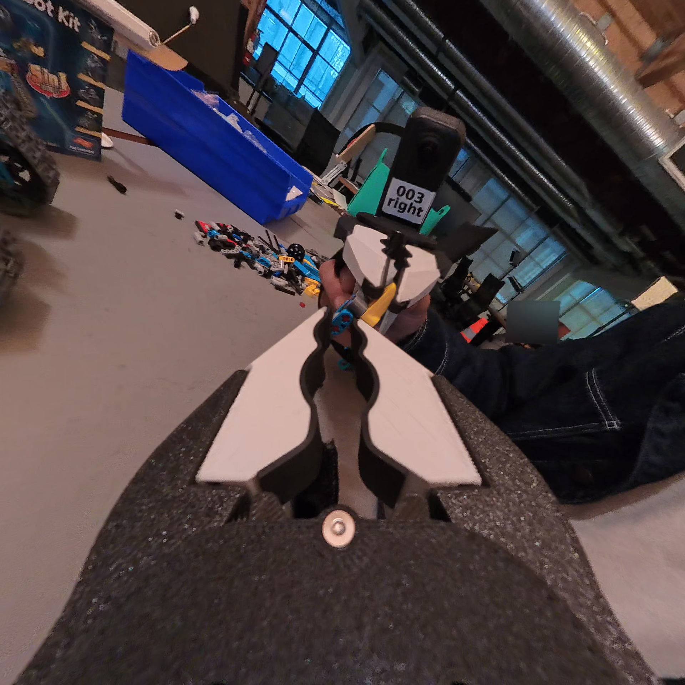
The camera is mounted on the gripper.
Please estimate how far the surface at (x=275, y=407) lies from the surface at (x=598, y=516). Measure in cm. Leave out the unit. 35.3
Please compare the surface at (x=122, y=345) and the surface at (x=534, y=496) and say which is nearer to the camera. surface at (x=534, y=496)
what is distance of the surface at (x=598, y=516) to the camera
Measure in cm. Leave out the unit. 27.1
